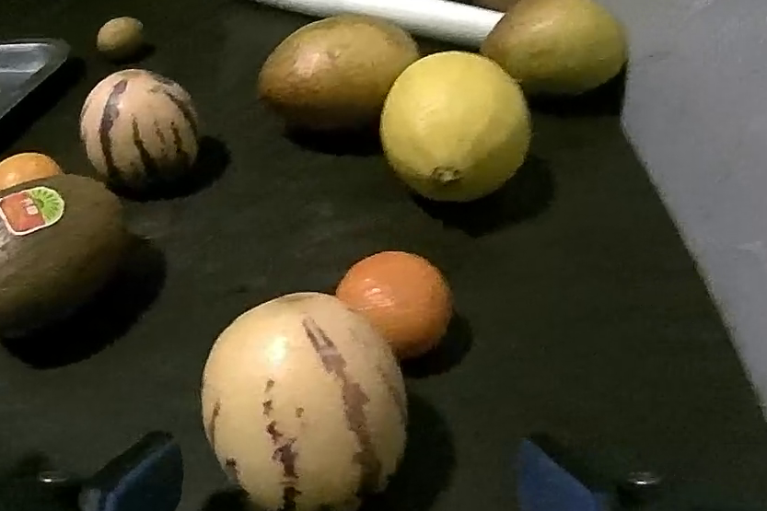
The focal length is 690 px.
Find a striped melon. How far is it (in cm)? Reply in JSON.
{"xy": [304, 419], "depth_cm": 14.1}
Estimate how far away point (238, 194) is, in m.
0.273
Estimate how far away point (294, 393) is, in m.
0.142
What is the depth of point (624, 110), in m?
0.311
